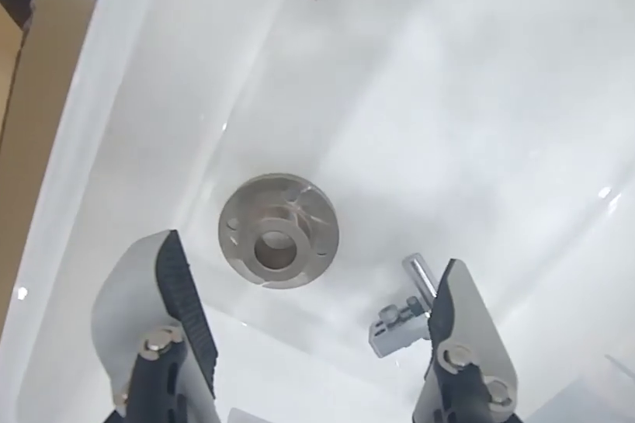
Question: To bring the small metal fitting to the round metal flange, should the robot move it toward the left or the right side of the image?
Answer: left

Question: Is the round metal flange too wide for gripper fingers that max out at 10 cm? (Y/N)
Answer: N

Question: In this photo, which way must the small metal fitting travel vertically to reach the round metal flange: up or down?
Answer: up

